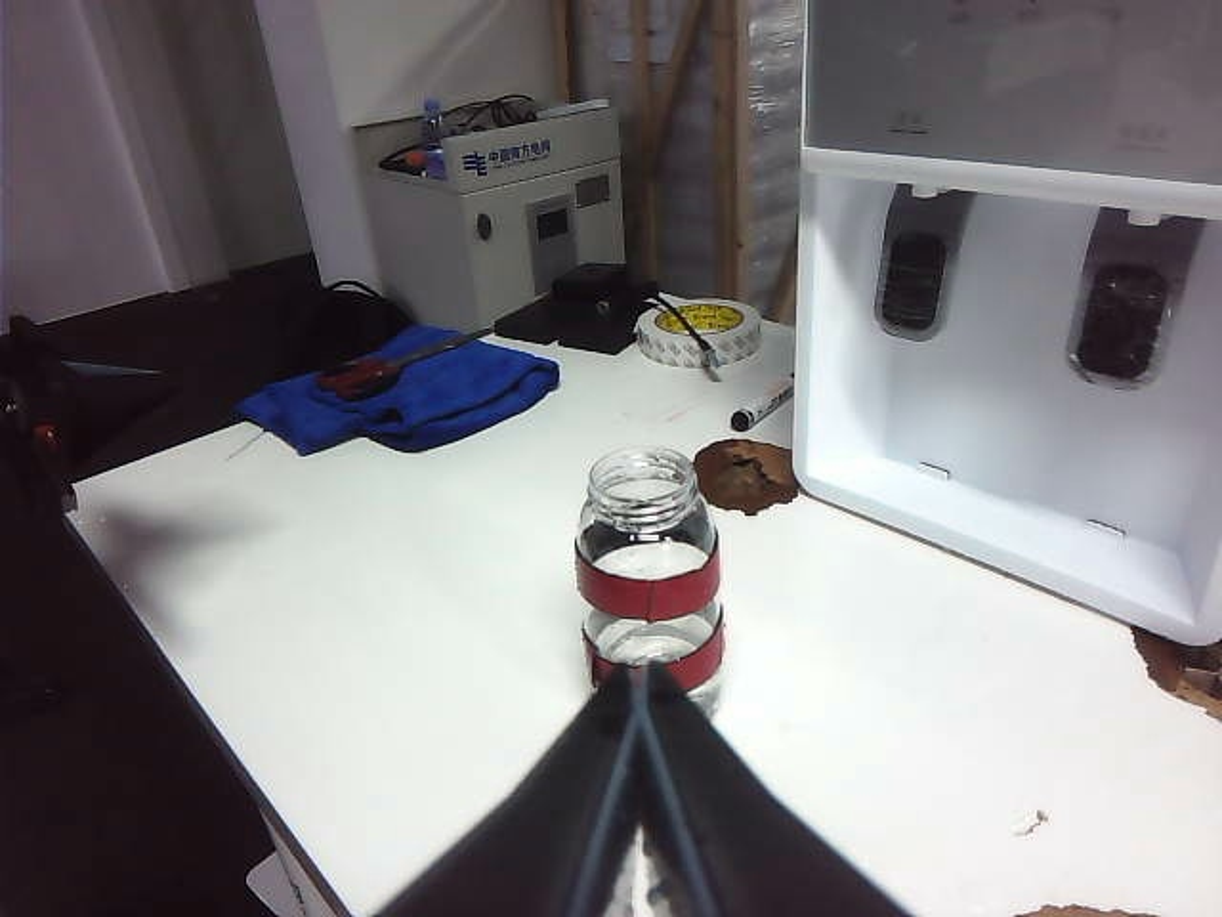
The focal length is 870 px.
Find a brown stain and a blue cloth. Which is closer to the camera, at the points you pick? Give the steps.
Brown stain: pixel (745, 476), depth ≈ 60.9 cm
Blue cloth: pixel (464, 390), depth ≈ 70.2 cm
Depths: 60.9 < 70.2
Answer: brown stain
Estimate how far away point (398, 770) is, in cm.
40.1
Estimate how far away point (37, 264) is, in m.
3.276
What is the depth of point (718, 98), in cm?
238.6
